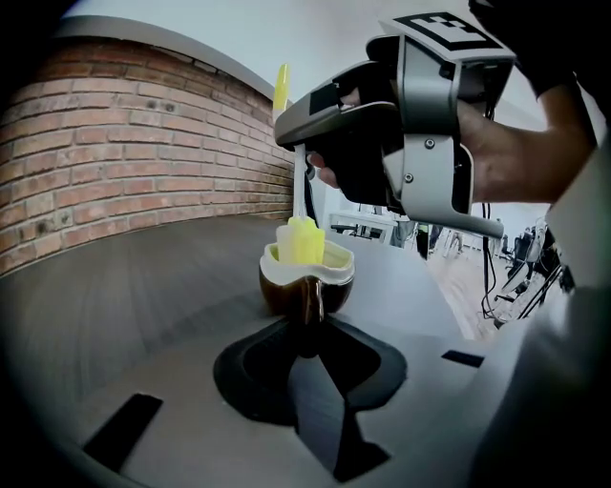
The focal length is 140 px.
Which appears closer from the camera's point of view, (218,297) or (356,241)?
(218,297)

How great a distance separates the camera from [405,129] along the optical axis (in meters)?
0.066

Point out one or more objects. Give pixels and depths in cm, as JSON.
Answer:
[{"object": "cup", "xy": [284, 293], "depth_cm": 9.6}]

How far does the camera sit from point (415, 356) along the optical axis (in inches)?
3.66

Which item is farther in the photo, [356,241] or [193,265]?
[356,241]

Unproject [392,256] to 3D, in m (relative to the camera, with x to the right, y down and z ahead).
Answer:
(0.226, 0.037, 0.343)

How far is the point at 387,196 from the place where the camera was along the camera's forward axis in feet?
0.390

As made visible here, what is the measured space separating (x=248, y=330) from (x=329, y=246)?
0.366ft

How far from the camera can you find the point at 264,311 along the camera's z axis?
145mm

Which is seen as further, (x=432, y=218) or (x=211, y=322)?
(x=211, y=322)

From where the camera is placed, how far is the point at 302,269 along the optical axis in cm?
9.5

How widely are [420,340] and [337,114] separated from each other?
0.731 feet

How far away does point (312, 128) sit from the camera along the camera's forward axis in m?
0.101

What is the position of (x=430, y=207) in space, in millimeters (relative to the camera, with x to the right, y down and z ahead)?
(75, -22, 70)

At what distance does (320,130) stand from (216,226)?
482 mm

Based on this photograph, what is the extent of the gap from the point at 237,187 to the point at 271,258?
711mm

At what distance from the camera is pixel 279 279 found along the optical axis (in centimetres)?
9.9

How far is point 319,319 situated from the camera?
0.075 m
